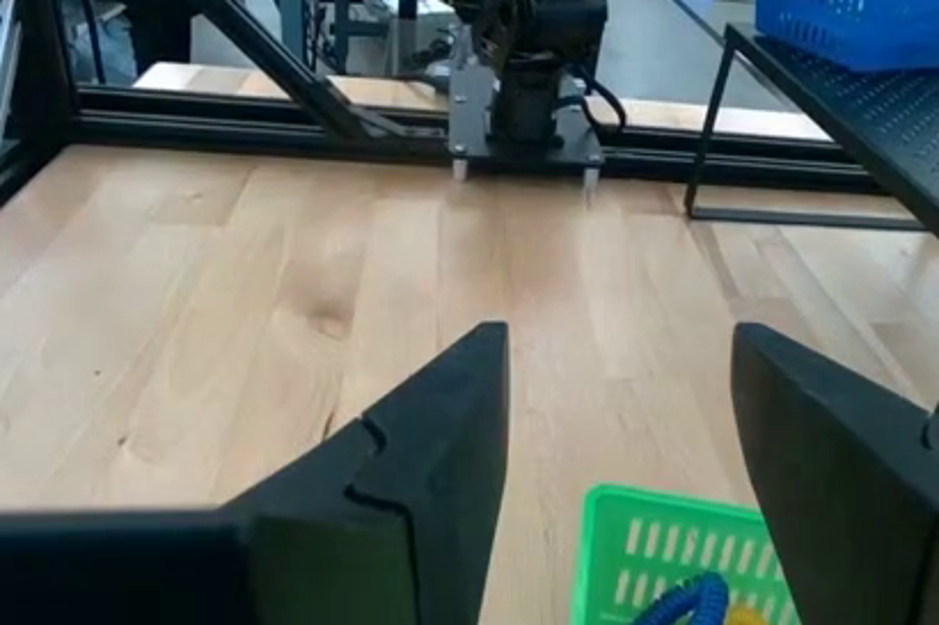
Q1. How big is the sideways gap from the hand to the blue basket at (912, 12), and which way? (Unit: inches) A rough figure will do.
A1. 8 inches right

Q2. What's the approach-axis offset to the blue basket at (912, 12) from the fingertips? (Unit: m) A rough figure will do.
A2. 0.35 metres

